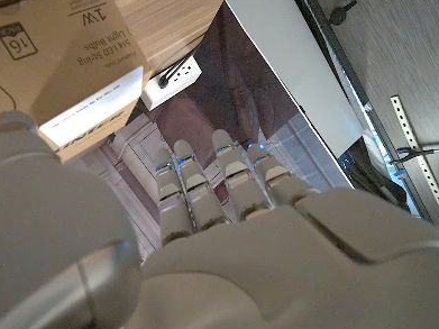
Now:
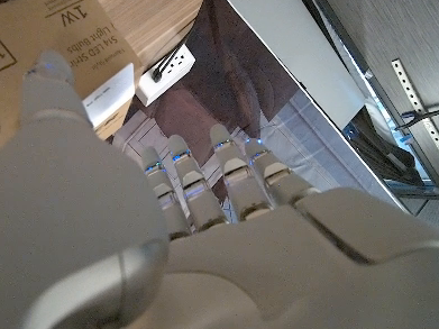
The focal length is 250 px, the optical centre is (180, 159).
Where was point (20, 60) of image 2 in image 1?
[41, 50]
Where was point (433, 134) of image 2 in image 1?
[426, 172]
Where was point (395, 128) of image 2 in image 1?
[390, 162]
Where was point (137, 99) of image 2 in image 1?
[141, 102]
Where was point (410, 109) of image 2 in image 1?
[405, 145]
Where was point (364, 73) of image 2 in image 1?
[363, 105]
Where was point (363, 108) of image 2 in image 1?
[360, 138]
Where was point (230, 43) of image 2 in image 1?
[236, 60]
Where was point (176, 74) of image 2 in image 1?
[182, 83]
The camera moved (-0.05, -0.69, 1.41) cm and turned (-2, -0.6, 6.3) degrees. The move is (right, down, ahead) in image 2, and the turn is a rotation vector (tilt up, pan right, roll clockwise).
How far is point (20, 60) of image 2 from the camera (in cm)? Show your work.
Match in image 1: (41, 50)
Lens distortion: small, but non-square pixels can throw off triangulation
Depth by eye ≈ 16.8 cm
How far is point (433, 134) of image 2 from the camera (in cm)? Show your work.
Match in image 1: (426, 172)
Lens distortion: small
With the camera's turn undone = (426, 172) rotated by (2, 0.6, -6.3) degrees = (431, 136)
Shift in x = 431 − 433 = -2 px, too small to triangulate
Depth by eye ≈ 141.9 cm
